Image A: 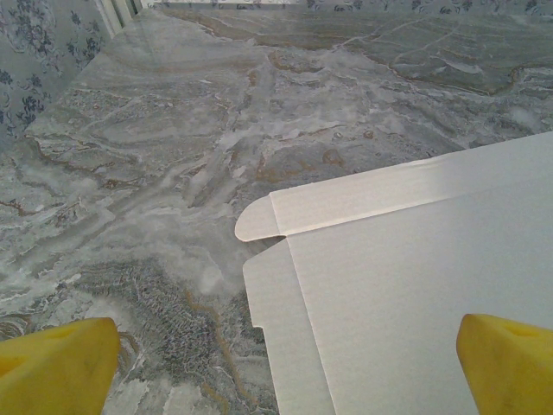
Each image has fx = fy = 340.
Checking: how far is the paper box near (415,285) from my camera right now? About 16.5 centimetres from the camera.
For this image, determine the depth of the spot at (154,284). It's roughly 17.3 centimetres from the lens.
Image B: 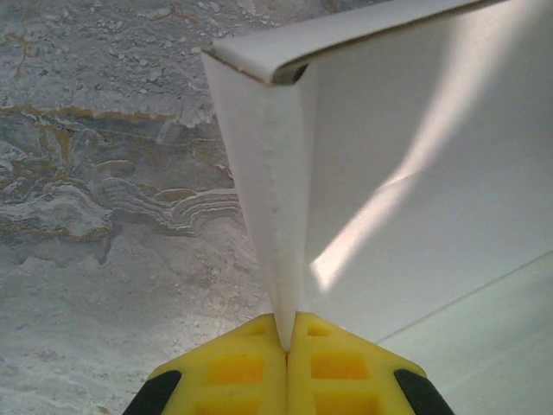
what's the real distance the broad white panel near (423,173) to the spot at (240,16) 11.8 centimetres or so.
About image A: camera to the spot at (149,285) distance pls I'd say 17.2 centimetres.
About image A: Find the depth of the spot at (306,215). Around 19.4 centimetres.
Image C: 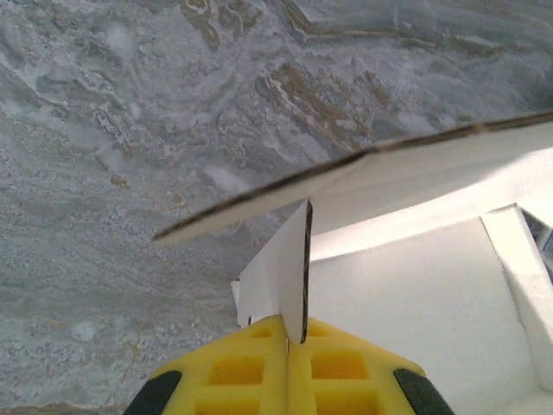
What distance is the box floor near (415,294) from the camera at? Estimated at 21.7 centimetres.
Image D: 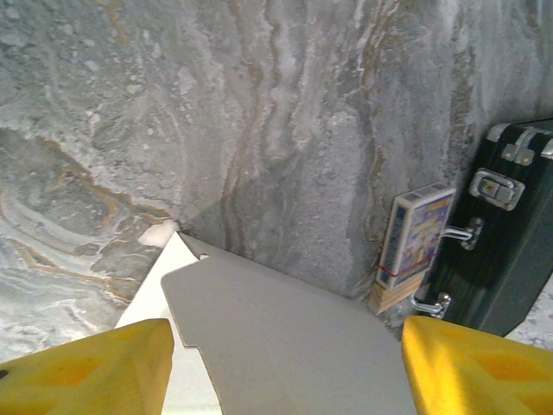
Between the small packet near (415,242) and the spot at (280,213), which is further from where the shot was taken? Probably the small packet near (415,242).
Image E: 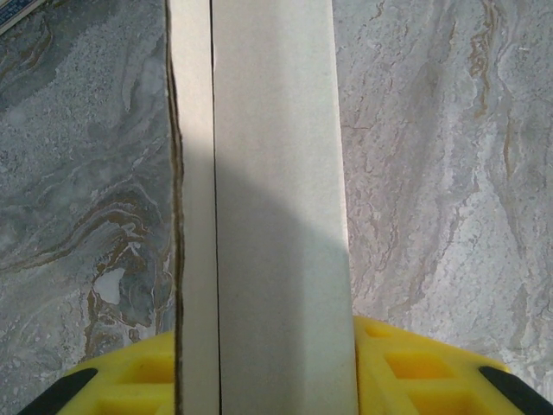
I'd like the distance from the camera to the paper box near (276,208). The depth is 7.1 centimetres.
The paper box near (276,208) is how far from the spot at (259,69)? ~3.0 centimetres
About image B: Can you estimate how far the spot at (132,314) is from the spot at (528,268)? Best guess: 20.1 centimetres.
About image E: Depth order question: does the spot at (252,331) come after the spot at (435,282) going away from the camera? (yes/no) No
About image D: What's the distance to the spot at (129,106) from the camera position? The camera is 13.4 centimetres from the spot at (129,106).
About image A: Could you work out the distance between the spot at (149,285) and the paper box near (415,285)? Approximately 13.2 centimetres.
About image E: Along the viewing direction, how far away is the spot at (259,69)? The camera is 7.3 centimetres from the spot at (259,69).
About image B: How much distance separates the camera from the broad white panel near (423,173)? Around 16.7 centimetres.
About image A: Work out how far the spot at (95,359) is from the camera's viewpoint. Somewhere near 8.4 centimetres.
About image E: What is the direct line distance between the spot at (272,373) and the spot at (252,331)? Around 0.9 centimetres, point to point.
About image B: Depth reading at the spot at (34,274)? I'd estimate 14.1 centimetres.
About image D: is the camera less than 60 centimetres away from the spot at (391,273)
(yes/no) Yes
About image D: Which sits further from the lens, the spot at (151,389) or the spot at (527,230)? The spot at (527,230) is deeper.
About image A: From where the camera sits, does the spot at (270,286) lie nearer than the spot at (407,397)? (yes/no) No
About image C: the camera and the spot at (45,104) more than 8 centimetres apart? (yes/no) Yes
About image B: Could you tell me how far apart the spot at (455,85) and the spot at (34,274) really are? Estimated: 21.0 centimetres.
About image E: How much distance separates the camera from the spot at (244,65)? Around 7.3 centimetres.
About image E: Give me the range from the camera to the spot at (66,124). Around 21.6 centimetres.
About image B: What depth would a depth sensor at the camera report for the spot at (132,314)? 14.7 centimetres or so.
